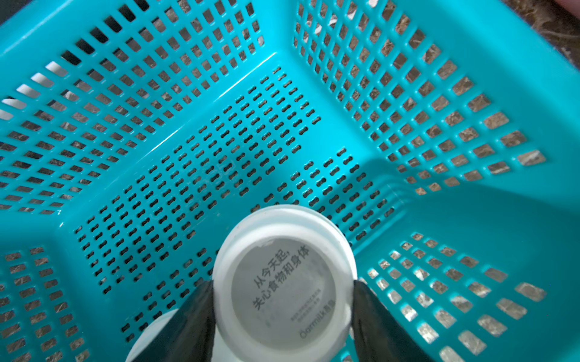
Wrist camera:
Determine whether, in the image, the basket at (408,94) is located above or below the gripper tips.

Above

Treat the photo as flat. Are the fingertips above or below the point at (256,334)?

Above

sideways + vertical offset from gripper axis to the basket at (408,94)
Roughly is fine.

7 centimetres to the right, 7 centimetres up

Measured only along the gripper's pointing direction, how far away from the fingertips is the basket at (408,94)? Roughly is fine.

Roughly 7 centimetres

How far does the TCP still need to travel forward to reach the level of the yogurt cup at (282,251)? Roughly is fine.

Roughly 1 centimetre

